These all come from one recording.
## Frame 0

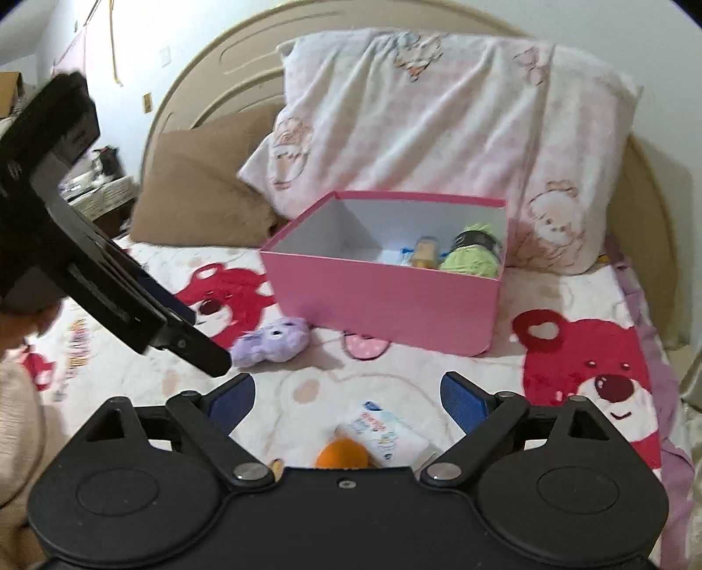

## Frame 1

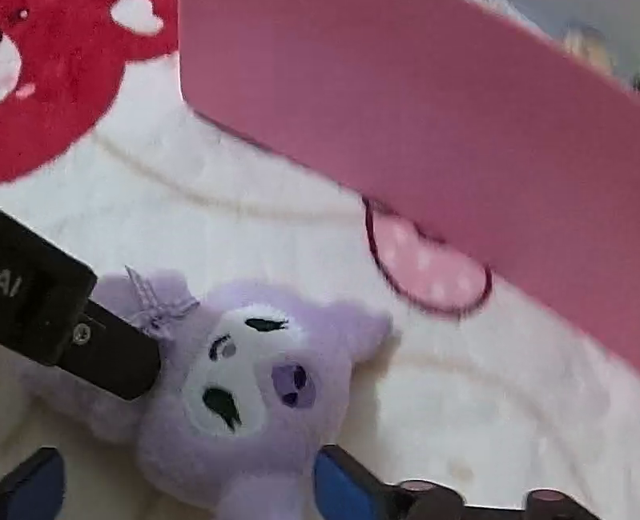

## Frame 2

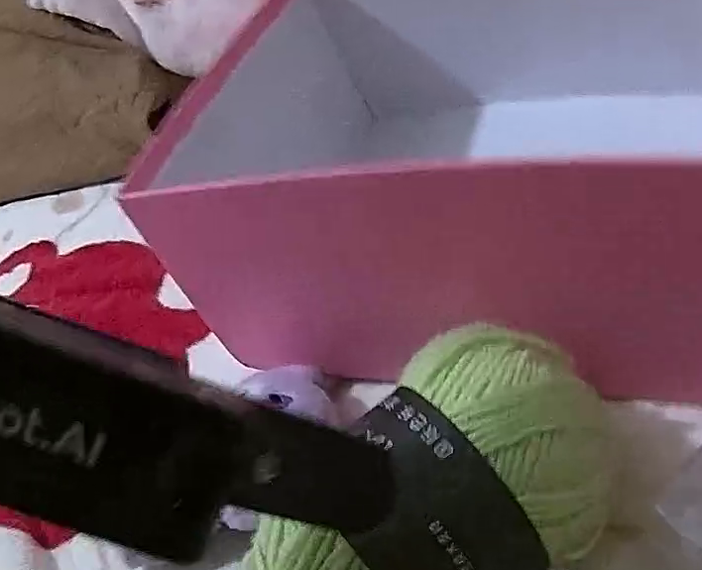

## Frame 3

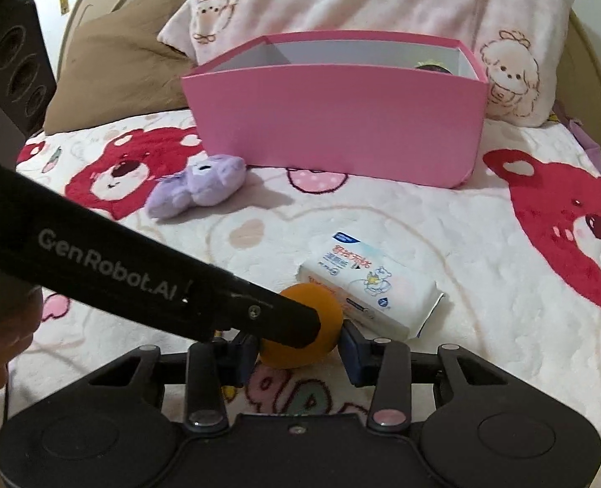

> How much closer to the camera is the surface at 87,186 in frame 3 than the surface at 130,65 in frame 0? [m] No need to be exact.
0.54m.
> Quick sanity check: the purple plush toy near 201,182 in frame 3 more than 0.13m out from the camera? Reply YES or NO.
YES.
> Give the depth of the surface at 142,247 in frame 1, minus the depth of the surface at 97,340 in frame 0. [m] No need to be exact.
-0.24m.
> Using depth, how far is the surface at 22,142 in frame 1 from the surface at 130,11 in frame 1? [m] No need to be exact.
Roughly 0.12m.
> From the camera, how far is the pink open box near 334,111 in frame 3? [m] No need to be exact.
Roughly 0.26m.
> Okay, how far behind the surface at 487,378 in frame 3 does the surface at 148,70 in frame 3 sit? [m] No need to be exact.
Roughly 0.42m.
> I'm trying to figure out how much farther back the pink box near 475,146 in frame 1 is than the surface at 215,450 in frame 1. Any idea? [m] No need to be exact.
Roughly 0.07m.
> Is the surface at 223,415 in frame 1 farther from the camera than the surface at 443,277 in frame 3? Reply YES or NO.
NO.
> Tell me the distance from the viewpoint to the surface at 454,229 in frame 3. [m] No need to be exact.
Roughly 0.23m.
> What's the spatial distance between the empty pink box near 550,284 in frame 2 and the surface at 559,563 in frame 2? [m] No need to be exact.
Roughly 0.09m.
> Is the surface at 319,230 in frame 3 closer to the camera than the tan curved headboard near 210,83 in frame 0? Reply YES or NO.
YES.
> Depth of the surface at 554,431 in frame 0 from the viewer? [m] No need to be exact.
Roughly 0.07m.
